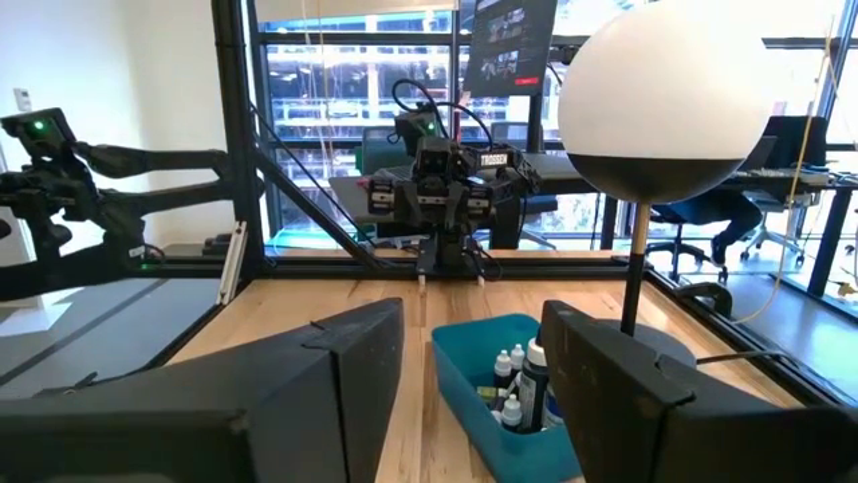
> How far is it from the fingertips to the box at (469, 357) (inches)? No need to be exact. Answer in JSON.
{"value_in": 16}
